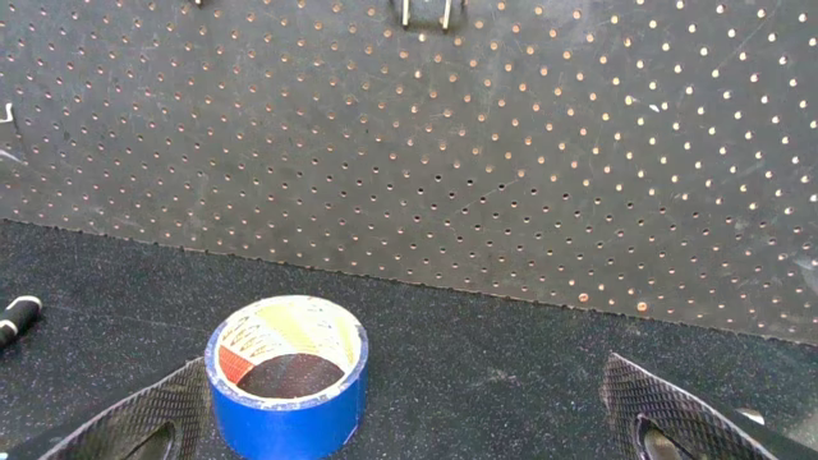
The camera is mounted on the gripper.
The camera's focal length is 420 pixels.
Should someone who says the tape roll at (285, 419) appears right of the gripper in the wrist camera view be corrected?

yes

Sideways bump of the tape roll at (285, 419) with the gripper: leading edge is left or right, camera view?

left

